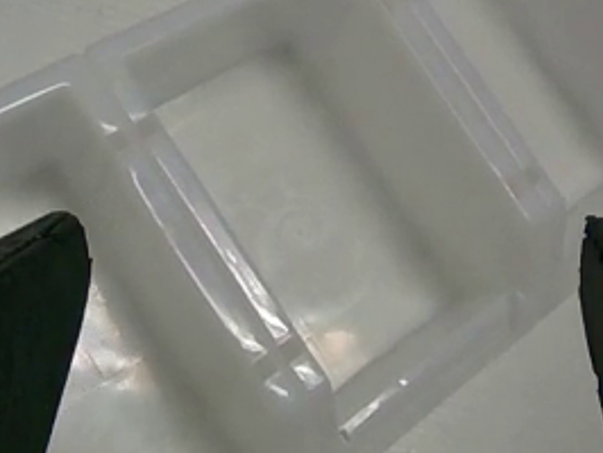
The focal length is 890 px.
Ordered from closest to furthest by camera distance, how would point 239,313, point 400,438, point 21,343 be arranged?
point 21,343
point 239,313
point 400,438

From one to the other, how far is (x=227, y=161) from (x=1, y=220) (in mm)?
95

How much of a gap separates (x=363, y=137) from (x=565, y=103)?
12.3 centimetres

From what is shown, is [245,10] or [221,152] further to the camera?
[221,152]

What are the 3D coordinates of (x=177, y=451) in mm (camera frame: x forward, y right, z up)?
(354, -47, -85)

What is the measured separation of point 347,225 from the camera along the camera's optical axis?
0.400 meters

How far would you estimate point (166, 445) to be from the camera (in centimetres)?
35.4

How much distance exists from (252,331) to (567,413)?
0.186 metres

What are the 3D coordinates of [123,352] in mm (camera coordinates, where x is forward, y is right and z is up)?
(357, -68, -48)

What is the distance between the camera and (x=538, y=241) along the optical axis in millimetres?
345

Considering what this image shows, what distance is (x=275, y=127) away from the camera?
400 millimetres

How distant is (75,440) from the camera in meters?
0.345

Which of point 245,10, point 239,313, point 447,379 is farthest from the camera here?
point 447,379

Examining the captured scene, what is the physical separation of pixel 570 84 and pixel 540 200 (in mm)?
133

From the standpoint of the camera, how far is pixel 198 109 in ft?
1.282

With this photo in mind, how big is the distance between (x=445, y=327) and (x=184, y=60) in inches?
5.99

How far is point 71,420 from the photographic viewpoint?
346 mm

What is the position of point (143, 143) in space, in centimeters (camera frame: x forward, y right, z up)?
(30.1, -5.2, 2.8)

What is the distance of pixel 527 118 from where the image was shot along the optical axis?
44.3cm

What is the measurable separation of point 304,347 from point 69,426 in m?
0.103

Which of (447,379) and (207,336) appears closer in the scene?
(207,336)

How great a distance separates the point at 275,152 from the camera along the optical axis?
1.304ft
